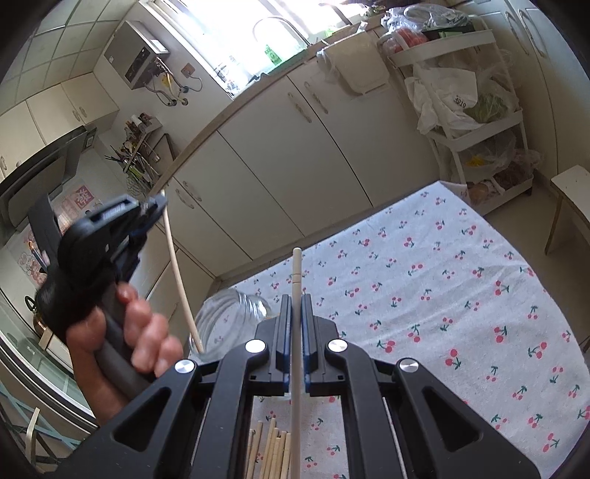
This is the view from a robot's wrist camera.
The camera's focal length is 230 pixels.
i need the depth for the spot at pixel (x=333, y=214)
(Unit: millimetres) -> It's about 1034 millimetres away.
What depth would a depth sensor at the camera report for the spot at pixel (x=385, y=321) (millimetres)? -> I'd say 207 millimetres.
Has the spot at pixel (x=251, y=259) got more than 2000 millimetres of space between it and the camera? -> No.
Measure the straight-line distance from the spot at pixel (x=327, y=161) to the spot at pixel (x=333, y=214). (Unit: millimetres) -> Just about 261 millimetres.
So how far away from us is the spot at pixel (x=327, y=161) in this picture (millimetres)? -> Roughly 862 millimetres.
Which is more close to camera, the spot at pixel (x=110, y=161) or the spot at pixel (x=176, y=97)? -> Looks like the spot at pixel (x=176, y=97).
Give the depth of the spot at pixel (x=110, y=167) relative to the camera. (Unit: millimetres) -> 1377 millimetres, roughly.
